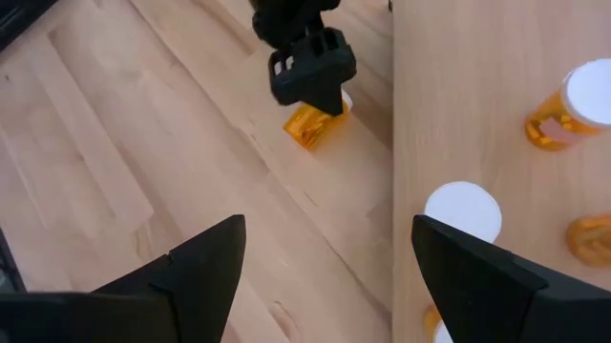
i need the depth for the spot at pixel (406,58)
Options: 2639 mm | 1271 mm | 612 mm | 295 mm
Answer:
295 mm
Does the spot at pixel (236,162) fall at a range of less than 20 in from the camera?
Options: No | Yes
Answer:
Yes
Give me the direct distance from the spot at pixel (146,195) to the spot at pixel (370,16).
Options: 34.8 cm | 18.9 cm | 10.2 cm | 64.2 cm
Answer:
34.8 cm
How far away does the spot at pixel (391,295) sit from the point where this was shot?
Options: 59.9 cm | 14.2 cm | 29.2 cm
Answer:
29.2 cm
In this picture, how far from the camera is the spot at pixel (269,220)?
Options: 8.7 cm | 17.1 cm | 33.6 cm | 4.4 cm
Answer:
33.6 cm
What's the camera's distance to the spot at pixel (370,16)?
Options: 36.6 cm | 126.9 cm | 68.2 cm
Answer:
36.6 cm
